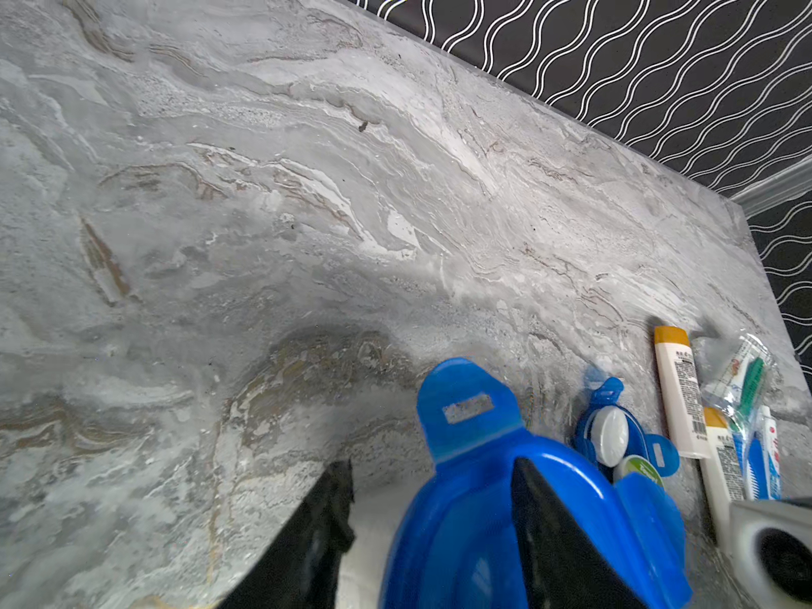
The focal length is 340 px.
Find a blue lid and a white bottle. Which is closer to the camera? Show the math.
Blue lid: at (454, 559), depth ≈ 9.0 cm
White bottle: at (675, 356), depth ≈ 33.0 cm
Compare the depths: 9.0 < 33.0
Closer to the camera: blue lid
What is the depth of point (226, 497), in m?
0.17
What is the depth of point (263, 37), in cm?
25.3
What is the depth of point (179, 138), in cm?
20.7
